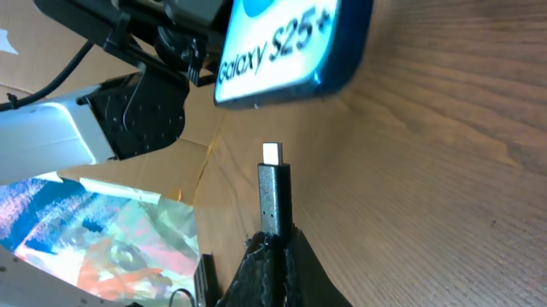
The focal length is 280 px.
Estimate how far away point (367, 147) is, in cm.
27.7
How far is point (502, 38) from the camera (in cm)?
19.1
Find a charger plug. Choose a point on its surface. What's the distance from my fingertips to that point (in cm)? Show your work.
Where the fingertips would meet: at (270, 253), depth ≈ 9.5 cm
Charger plug: at (273, 195), depth ≈ 8.8 cm
Ahead = object depth - fingertip depth = 8.8 - 9.5 = -0.7 cm
Right of the fingertips ≈ 0.1 cm
Down from the fingertips ≈ -2.1 cm
Total distance = sqrt(ahead^2 + right^2 + down^2) = sqrt((-0.7)^2 + 0.1^2 + (-2.1)^2) = 2.2 cm
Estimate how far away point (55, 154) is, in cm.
20.8
